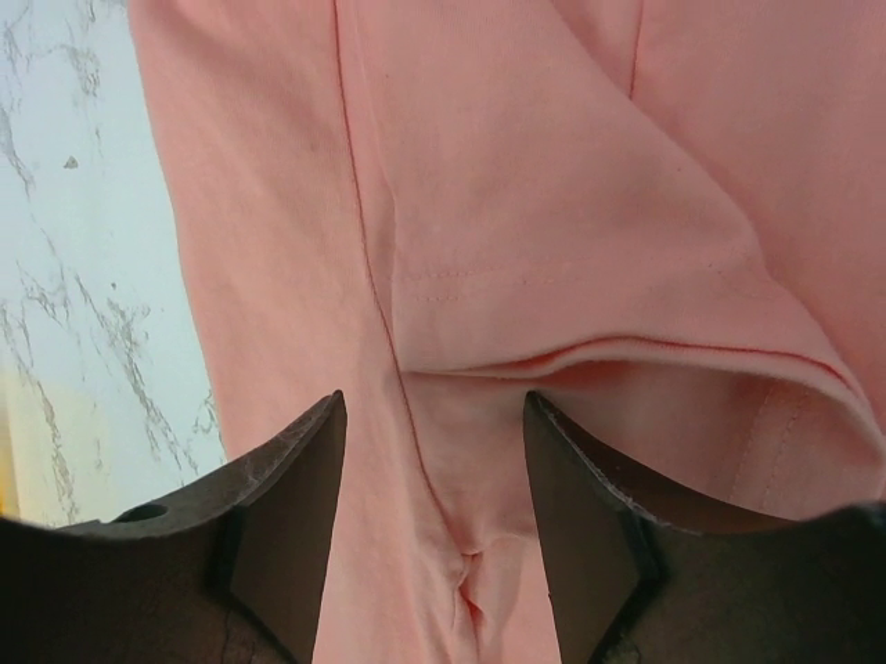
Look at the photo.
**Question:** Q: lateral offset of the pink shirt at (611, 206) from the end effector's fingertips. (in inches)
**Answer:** Right by 1.7 inches

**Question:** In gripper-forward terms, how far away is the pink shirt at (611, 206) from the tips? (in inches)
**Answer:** 0.9 inches

